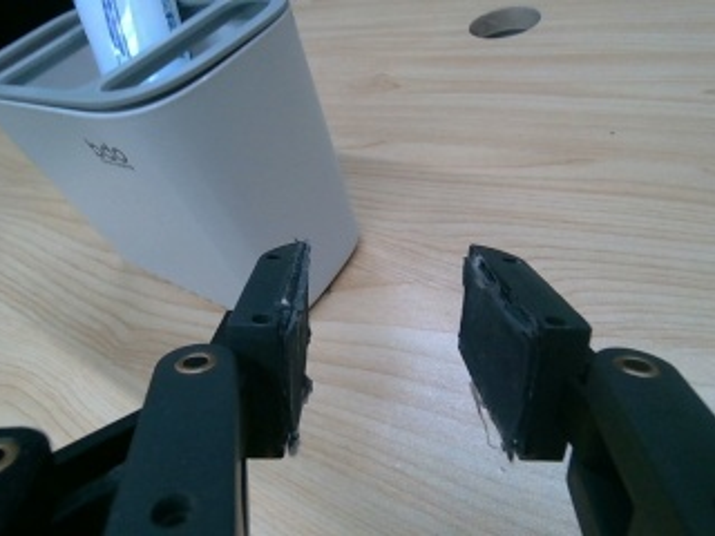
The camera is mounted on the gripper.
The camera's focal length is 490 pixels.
In camera coordinates, the surface at <564, 208> has a depth of 21.8 centimetres.
The estimated distance from the surface at <54, 23> to the surface at <564, 208> is 25.2 centimetres.
The estimated depth of the surface at <537, 262> from the camera is 20.2 centimetres.
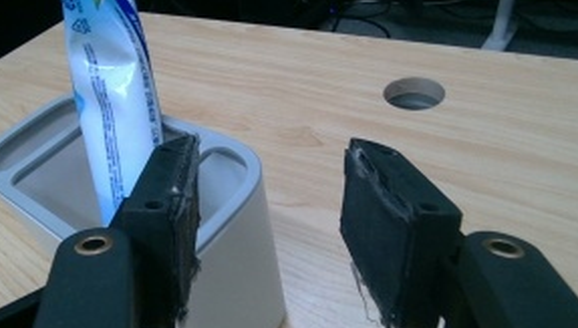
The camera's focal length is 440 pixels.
In camera coordinates, the surface at <35, 198> has a depth of 20.4 centimetres.
The estimated distance from the surface at <35, 198> to the surface at <339, 320> is 17.3 centimetres.
The estimated depth of the surface at <446, 190> from the camera is 30.8 centimetres.
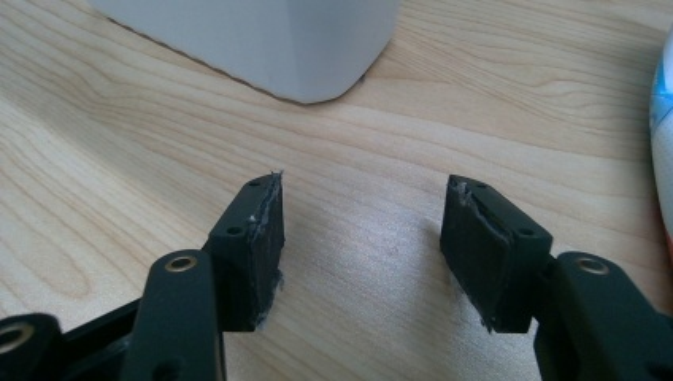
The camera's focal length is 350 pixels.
In camera coordinates, the surface at <586, 103> has a depth of 13.8 centimetres.
The estimated distance from the surface at <642, 256> to the surface at <643, 69> is 9.2 centimetres.
The estimated depth of the surface at <513, 37> from the camera is 15.8 centimetres.
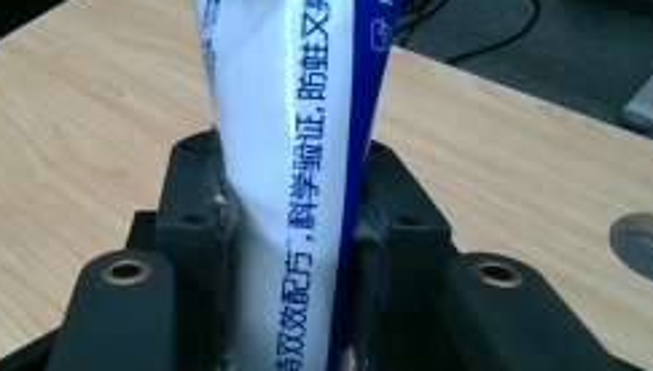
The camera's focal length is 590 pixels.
In camera coordinates, the surface at <554, 264> has a depth of 35.6 centimetres.
The estimated distance from the surface at <630, 108> to the surface at <329, 65> is 142.6 centimetres.
The estimated depth of the surface at <90, 232> from the camera is 36.7 centimetres.
